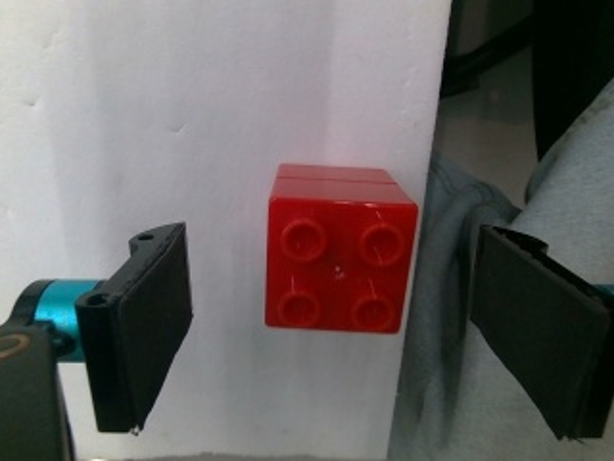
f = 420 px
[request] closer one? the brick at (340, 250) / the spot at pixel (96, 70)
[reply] brick at (340, 250)
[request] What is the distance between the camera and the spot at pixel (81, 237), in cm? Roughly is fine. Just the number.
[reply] 13
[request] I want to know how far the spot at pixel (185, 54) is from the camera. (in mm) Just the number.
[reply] 114
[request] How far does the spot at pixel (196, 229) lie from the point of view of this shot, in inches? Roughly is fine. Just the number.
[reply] 5
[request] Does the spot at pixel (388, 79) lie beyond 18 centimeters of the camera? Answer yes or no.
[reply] No
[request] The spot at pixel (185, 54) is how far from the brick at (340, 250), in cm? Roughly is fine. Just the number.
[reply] 7
